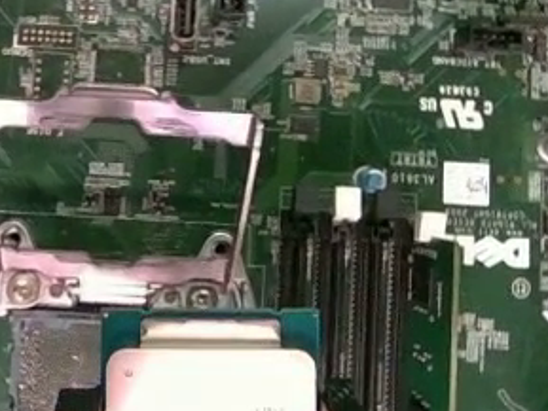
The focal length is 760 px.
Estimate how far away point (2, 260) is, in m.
0.187
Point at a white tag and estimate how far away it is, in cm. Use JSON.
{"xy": [467, 178], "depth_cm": 20.6}
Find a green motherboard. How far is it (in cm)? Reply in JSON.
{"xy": [484, 101], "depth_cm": 20.8}
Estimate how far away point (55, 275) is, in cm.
19.1
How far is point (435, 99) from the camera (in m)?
0.208
